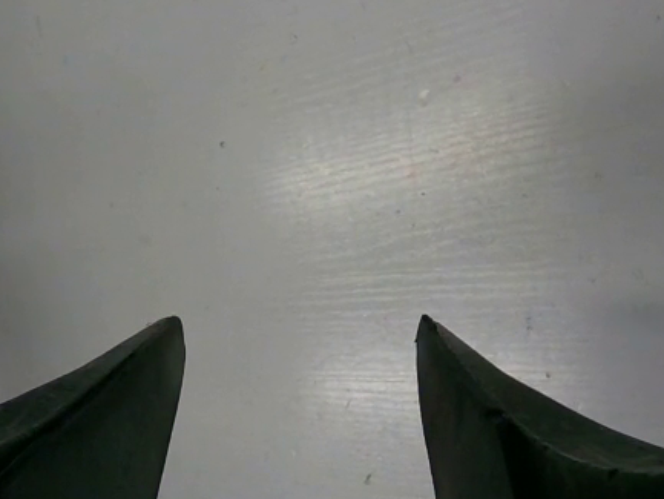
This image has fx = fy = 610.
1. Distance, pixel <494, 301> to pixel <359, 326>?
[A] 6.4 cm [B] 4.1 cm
[A]
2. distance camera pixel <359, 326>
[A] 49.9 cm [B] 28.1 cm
[B]
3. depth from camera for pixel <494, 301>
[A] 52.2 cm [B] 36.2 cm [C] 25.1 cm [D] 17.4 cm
[C]
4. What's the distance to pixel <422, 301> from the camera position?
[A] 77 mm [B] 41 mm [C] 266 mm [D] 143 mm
[C]
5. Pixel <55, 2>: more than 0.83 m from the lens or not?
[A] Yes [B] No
[B]
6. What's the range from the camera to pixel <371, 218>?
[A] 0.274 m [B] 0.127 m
[A]
